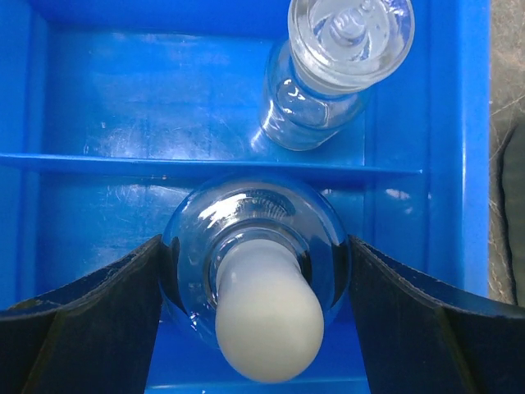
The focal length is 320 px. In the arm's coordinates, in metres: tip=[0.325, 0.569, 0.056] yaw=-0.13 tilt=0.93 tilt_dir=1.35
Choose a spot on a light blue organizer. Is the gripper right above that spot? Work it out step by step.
Light blue organizer: pixel (125, 111)
Spot straight below the gripper: (256, 242)
Gap right in the picture ≈ -0.070 m
Gap up in the picture ≈ 0.071 m
Picture right, in the arm's axes = (cos(yaw), sin(yaw)) = (cos(-0.13), sin(-0.13)) = (0.992, -0.130)
Picture up, in the arm's axes = (-sin(yaw), cos(yaw)) = (0.130, 0.992)
Move = gap right × picture right + gap up × picture up = -0.070 × (0.992, -0.130) + 0.071 × (0.130, 0.992) = (-0.060, 0.080) m
Target = tip + move = (0.325, 0.569) + (-0.060, 0.080) = (0.265, 0.649) m
Length of the move = √((-0.060)² + 0.080²) = 0.100 m
Lined up (within 0.02 m)? 0.100 ≥ 0.02, so no
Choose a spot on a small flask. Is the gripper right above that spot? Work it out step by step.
Small flask: pixel (343, 45)
Spot straight below the gripper: (256, 242)
Gap right in the picture ≈ 0.019 m
Gap up in the picture ≈ 0.063 m
Picture right, in the arm's axes = (cos(yaw), sin(yaw)) = (cos(-0.13), sin(-0.13)) = (0.992, -0.130)
Picture up, in the arm's axes = (-sin(yaw), cos(yaw)) = (0.130, 0.992)
Move = gap right × picture right + gap up × picture up = 0.019 × (0.992, -0.130) + 0.063 × (0.130, 0.992) = (0.027, 0.060) m
Target = tip + move = (0.325, 0.569) + (0.027, 0.060) = (0.352, 0.629) m
Length of the move = √(0.027² + 0.060²) = 0.066 m
Lined up (within 0.02 m)? 0.066 ≥ 0.02, so no
